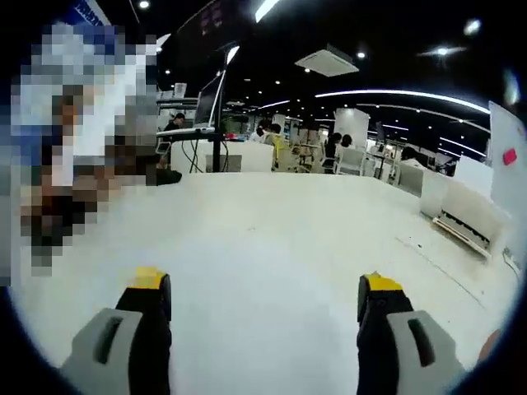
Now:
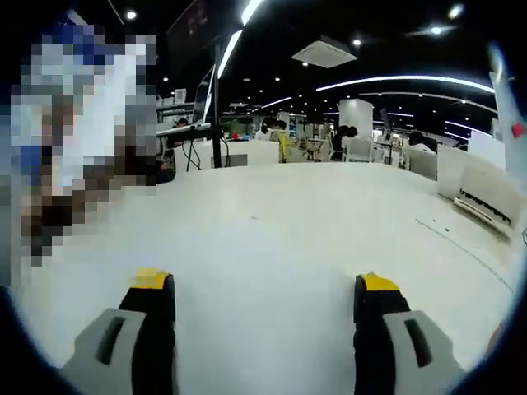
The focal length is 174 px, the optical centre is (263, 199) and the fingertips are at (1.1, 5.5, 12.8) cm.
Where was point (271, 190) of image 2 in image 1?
[271, 201]
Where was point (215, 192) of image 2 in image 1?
[215, 199]
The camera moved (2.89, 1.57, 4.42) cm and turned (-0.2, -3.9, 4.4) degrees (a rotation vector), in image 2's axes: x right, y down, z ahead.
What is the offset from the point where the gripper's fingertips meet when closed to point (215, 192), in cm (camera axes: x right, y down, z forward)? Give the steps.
Same point in image 1: (215, 199)
Lens distortion: too large to triangulate
Estimated depth: about 30.7 cm
Right of the camera: about -8.8 cm
Down from the camera: about -1.2 cm
Offset = (right, down, depth) - fingertips = (-8.8, -1.2, 30.7) - (1.1, 5.5, 12.8) = (-9.9, -6.7, 17.9) cm
Between the fingers? no
